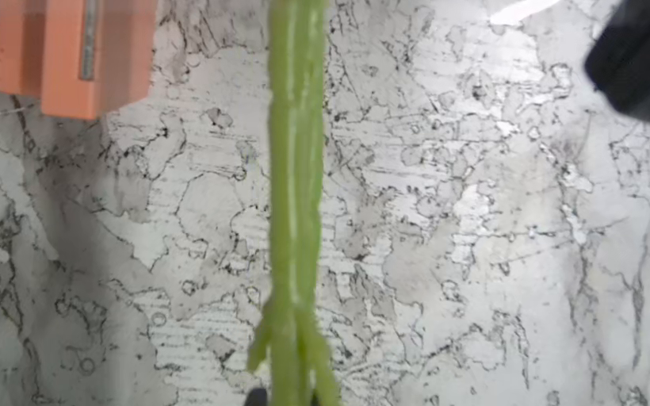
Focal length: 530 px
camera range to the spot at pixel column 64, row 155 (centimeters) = 17.0
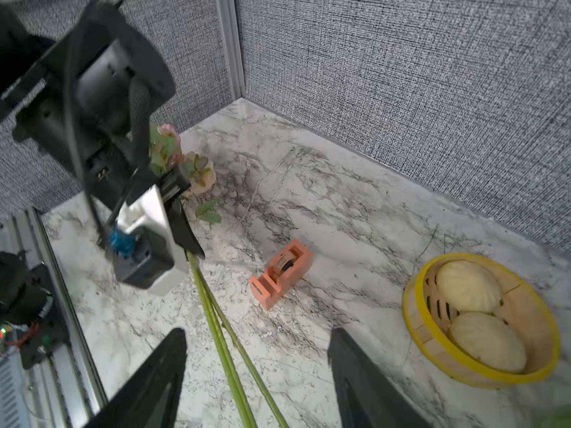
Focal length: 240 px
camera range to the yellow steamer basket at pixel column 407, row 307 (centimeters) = 42.0
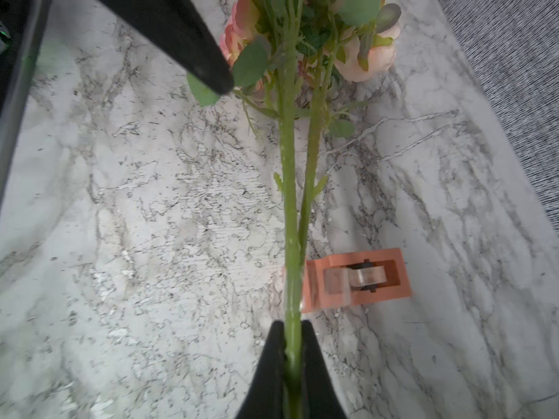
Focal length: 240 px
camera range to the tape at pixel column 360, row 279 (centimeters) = 21.1
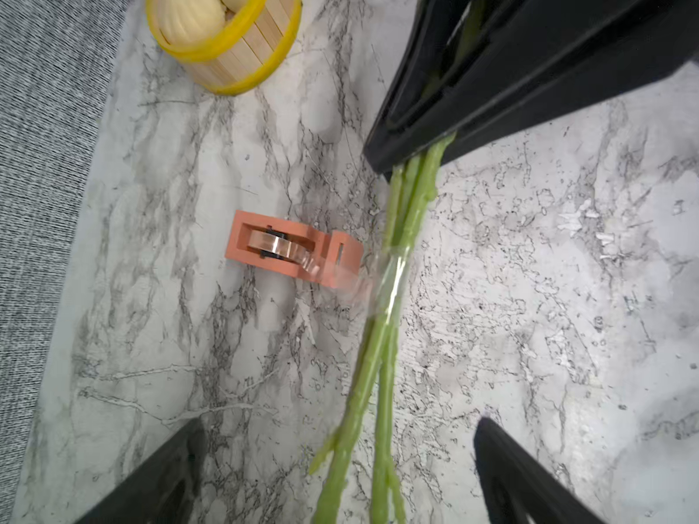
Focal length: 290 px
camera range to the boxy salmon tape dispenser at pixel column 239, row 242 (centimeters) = 25.7
